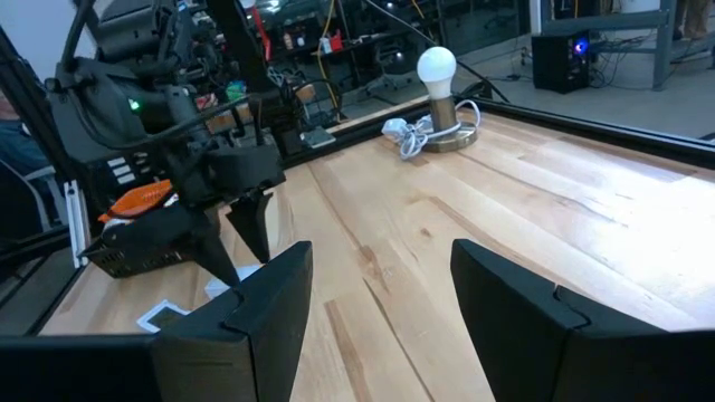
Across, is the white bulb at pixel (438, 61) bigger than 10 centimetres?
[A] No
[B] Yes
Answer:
A
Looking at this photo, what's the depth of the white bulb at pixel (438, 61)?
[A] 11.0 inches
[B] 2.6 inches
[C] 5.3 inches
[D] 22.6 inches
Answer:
D
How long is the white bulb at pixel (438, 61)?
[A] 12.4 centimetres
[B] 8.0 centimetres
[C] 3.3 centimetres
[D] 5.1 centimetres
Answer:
B
